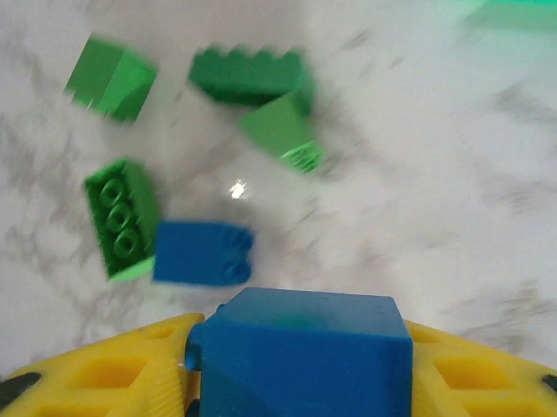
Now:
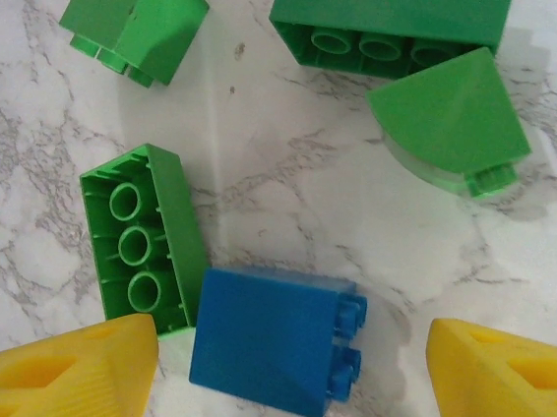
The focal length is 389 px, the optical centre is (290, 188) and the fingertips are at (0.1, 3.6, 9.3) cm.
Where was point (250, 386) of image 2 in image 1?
[183, 275]
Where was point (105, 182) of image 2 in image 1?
[97, 185]
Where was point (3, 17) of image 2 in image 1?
[17, 83]
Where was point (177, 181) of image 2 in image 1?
[142, 179]
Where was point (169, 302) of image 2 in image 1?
[138, 248]
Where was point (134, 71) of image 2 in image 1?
[112, 113]
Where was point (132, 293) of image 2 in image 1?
[116, 248]
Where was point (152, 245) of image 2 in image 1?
[127, 216]
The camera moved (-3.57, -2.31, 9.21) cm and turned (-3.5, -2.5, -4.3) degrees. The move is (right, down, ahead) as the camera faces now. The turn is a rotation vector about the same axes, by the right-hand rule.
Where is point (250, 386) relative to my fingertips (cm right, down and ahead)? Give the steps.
Same point in image 1: (183, 275)
Lens distortion: small
Corrected for the turn = (183, 275) rotated by (3.5, 2.5, 4.3) degrees = (197, 242)
Shift in y = 242 - 386 = -144 px
Pixels from centre = 242 - 188 = 54 px
Depth = (focal length × move down - pixels from centre × move ahead) / shift = (389 × (-2.31) - 54 × 9.21) / (-144) = (-898.59 - 497.34) / (-144) = -1395.93 / (-144) = 9.7 cm
Right of the camera = (x - centre x) × depth / focal length = (250 - 290) × 9.7 / 389 = -1.0 cm
Down from the camera = (y - centre y) × depth / focal length = (386 - 188) × 9.7 / 389 = 4.9 cm
Offset = (right, down, depth) - fingertips = (-1.0, 4.9, 9.7) - (0.1, 3.6, 9.3) = (-1.1, 1.3, 0.4) cm
Between the fingers? maybe
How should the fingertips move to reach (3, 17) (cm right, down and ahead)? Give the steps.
Same point in image 1: (17, 83)
Lens distortion: small
Corrected for the turn = (17, 83) rotated by (3.5, 2.5, 4.3) degrees = (46, 41)
Shift in x = 46 - 3 = 43 px
Pixels from centre = 46 - 290 = -244 px
Depth = (focal length × move right - pixels from centre × move ahead) / shift = (389 × (-3.57) - (-244) × 9.21) / 43 = (-1388.73 - (-2247.24)) / 43 = 858.51 / 43 = 20.0 cm
Right of the camera ≈ -14.9 cm
Down from the camera ≈ -8.9 cm
Offset = (right, down, depth) - fingertips = (-14.9, -8.9, 20.0) - (0.1, 3.6, 9.3) = (-15.0, -12.5, 10.7) cm
Between the fingers? no
